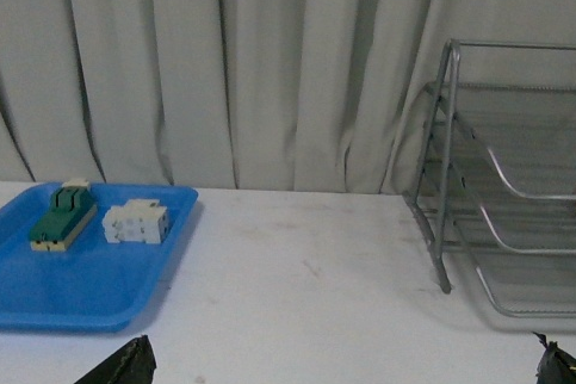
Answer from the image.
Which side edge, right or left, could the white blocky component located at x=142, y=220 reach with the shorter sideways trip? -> left
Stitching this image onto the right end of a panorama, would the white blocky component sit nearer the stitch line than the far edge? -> yes
